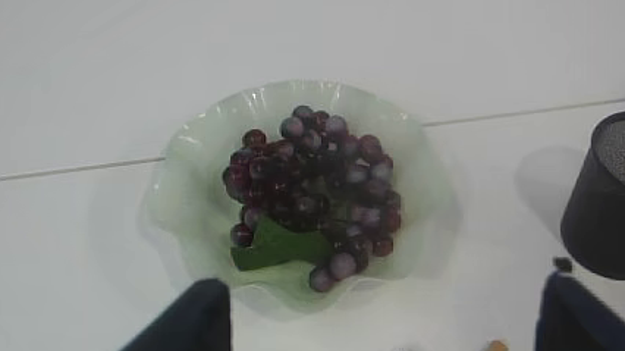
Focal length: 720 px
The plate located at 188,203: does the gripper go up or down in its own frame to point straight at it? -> down
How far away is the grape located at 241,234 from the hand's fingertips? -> ~41.9 cm
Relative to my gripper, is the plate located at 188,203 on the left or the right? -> left
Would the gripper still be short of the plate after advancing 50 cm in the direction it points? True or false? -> false
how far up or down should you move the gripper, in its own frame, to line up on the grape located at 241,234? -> down by 18.3 cm
